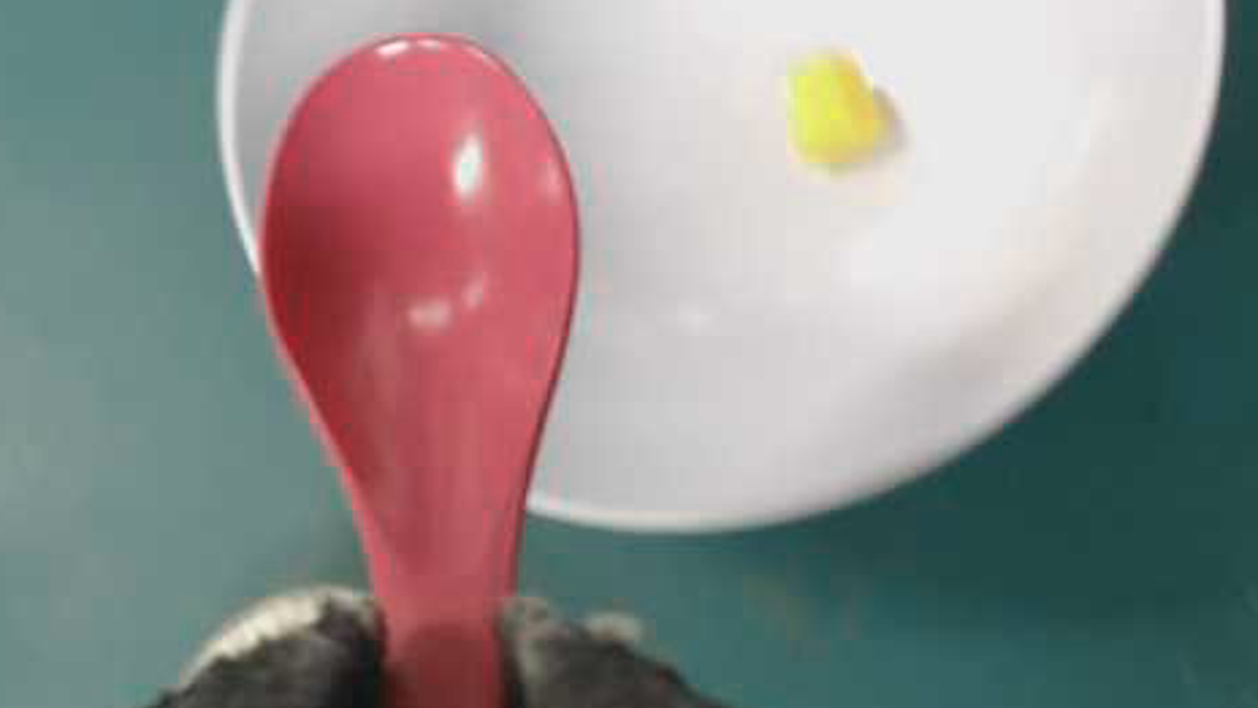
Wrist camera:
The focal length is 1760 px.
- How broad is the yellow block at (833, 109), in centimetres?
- 1.6cm
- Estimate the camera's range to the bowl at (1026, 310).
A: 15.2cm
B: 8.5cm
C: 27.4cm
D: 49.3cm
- C: 27.4cm
